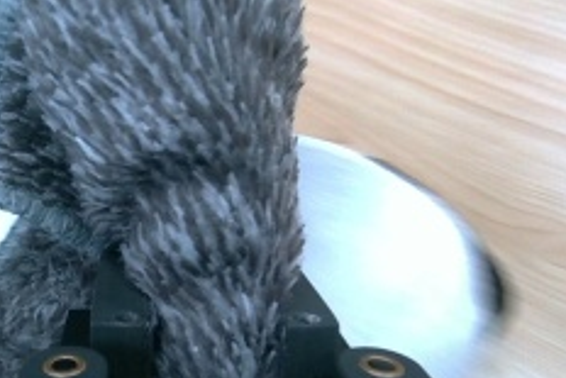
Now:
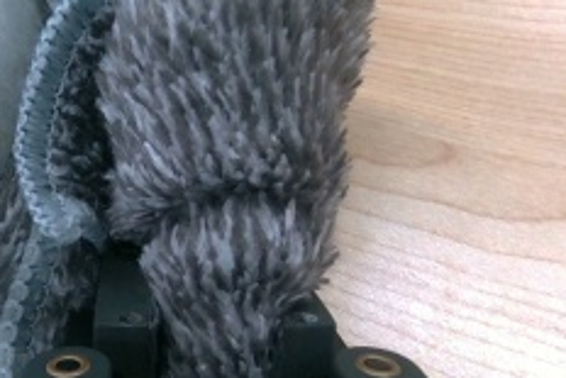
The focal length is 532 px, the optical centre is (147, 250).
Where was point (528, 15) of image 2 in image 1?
out of view
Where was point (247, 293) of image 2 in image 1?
moved
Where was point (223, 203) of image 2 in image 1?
moved
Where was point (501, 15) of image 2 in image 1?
out of view
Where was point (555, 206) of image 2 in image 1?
out of view
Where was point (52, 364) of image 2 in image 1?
on the gripper
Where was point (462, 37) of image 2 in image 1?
out of view
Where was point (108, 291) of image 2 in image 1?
on the gripper
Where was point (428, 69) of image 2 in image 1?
out of view
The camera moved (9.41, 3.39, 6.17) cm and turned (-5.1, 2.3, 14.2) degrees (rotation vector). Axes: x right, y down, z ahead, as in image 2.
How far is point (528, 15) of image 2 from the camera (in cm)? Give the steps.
In image 1: out of view, so can't triangulate
Estimated depth ≈ 13.5 cm
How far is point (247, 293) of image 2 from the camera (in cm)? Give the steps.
In image 1: it moved, so can't triangulate
Estimated depth ≈ 7.6 cm
